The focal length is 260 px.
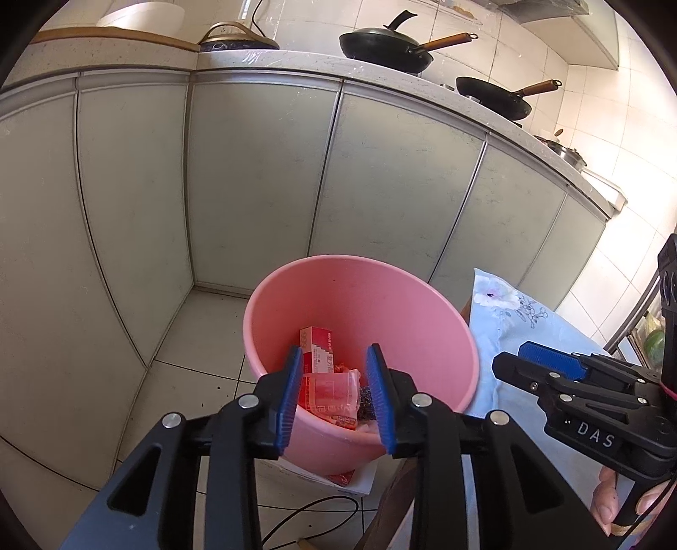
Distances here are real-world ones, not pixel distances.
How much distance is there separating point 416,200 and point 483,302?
0.416m

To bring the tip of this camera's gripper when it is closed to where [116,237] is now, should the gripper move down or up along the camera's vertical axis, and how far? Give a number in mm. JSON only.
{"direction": "up", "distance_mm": 130}

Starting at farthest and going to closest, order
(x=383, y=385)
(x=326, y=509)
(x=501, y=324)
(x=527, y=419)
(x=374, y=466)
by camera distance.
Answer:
(x=326, y=509), (x=374, y=466), (x=501, y=324), (x=527, y=419), (x=383, y=385)

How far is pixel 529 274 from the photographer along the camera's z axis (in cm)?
80.3

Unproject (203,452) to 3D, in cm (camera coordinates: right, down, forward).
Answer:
(-4.2, 5.2, 6.2)

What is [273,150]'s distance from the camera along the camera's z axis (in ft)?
1.853

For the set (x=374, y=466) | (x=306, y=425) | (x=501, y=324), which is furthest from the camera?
(x=374, y=466)

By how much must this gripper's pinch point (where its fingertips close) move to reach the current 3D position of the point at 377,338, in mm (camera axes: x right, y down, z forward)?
(56, 36, 227)

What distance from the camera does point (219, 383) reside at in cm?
61.3

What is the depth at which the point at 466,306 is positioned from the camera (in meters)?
0.387

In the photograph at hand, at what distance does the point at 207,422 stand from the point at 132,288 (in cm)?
55.7

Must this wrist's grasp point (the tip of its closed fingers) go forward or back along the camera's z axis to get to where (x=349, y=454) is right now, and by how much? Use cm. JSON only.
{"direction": "forward", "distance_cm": 5.5}

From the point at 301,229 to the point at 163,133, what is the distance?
1.487 feet

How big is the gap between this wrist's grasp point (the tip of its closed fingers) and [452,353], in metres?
0.179

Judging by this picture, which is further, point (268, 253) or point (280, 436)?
point (268, 253)

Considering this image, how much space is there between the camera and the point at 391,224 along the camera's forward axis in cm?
69.6

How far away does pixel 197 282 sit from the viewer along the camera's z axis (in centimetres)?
81.2

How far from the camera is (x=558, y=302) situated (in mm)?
903

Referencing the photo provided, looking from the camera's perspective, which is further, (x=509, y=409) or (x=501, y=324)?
(x=501, y=324)

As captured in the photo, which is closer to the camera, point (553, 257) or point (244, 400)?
point (244, 400)

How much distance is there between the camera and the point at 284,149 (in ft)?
1.850

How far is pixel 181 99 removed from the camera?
0.420 metres

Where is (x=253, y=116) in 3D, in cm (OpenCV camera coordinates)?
(-20.0, -40.9, 50.6)

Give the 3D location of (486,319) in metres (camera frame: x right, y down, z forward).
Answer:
(0.186, 0.040, 0.288)

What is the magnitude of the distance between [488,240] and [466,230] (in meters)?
0.099

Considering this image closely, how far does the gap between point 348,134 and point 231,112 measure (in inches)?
11.58

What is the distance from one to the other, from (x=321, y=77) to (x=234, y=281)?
2.161ft
